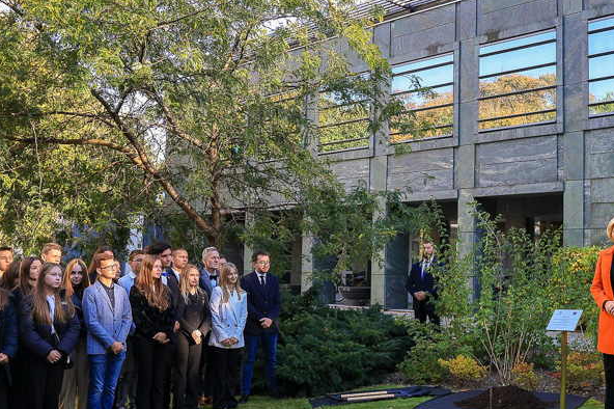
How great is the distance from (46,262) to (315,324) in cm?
475

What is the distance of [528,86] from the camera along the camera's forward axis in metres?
19.2

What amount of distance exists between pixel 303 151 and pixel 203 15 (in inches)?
109

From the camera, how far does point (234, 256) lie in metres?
30.0

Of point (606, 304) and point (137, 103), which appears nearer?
point (606, 304)

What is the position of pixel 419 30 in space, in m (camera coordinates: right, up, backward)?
(3.24, 4.98, -21.94)

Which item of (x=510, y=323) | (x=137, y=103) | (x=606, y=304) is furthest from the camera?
(x=137, y=103)

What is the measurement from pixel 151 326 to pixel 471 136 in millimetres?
13483

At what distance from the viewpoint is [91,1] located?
385 inches

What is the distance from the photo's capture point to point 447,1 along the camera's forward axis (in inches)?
834

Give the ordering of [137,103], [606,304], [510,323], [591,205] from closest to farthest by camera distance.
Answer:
1. [606,304]
2. [510,323]
3. [137,103]
4. [591,205]

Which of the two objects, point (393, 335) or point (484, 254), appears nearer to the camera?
point (484, 254)

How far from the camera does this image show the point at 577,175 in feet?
58.6

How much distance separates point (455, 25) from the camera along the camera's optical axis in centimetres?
2101

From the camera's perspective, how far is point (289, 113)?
12484mm

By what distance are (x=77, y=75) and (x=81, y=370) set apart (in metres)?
3.57

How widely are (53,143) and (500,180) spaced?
457 inches

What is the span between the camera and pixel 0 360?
7064 millimetres

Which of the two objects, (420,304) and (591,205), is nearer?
(420,304)

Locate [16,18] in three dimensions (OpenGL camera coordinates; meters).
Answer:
(-4.11, 2.63, -10.97)

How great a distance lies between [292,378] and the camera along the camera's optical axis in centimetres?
1026

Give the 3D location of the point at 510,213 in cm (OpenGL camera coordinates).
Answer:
(609, -26, -2252)

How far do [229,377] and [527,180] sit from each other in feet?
37.9
